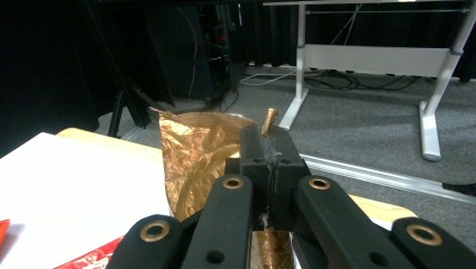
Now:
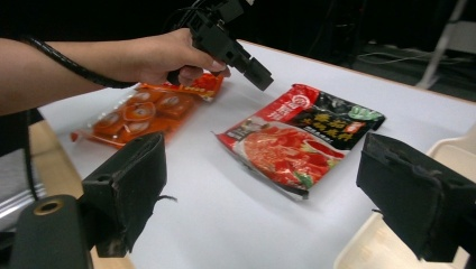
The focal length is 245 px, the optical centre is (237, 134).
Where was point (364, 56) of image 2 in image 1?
[247, 79]
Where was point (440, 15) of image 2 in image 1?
[295, 36]
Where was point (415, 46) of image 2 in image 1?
[286, 63]
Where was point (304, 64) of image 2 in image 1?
[130, 165]
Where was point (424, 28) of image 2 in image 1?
[288, 47]
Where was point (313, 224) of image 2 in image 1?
out of view
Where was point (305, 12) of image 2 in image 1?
[174, 55]
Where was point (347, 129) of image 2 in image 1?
out of view
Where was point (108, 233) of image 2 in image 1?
on the gripper
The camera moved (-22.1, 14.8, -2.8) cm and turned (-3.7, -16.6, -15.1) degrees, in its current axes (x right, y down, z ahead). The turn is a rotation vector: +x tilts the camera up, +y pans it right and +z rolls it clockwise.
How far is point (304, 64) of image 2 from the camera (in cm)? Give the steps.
In image 1: (130, 165)
Lens distortion: small
Corrected for the turn = (130, 165) rotated by (3.7, 16.6, 15.1) degrees = (205, 130)
Shift in x = 205 - 304 = -99 px
Pixels from centre = 205 - 237 = -32 px
Depth = (focal length * move right - pixels from centre * move ahead) / shift = (245 * (-22.1) - (-32) * (-2.8)) / (-99) = (-5414.5 - 89.6) / (-99) = -5504.1 / (-99) = 55.6 cm
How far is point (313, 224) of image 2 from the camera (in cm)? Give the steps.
In image 1: out of view, so can't triangulate
Depth by eye ≈ 25.7 cm
